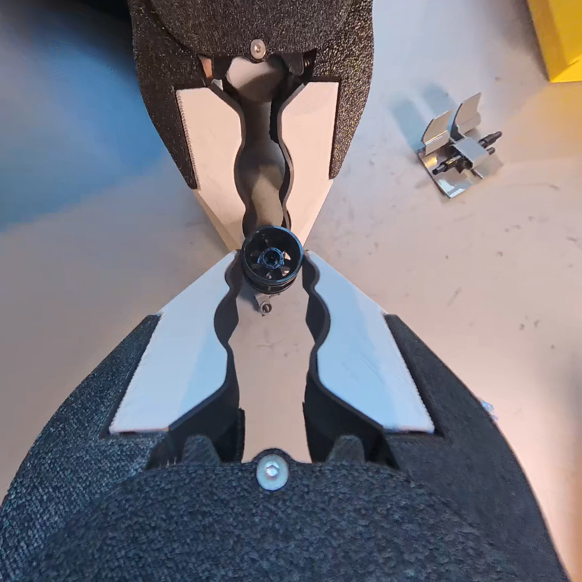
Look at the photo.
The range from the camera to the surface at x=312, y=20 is 10.3 centimetres.
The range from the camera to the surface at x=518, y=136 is 23.7 centimetres.
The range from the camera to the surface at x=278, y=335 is 18.8 centimetres.
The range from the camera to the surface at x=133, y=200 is 17.9 centimetres.
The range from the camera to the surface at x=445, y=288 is 21.3 centimetres.
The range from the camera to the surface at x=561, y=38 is 21.9 centimetres.
